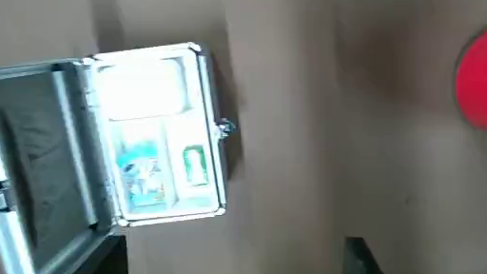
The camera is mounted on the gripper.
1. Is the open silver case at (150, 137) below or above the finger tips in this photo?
The open silver case at (150, 137) appears above the finger tips in the photo.
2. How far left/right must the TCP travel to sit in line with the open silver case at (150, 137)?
My estimate is 15.4 cm to the left.
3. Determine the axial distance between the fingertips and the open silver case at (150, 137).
38.2 cm or so.
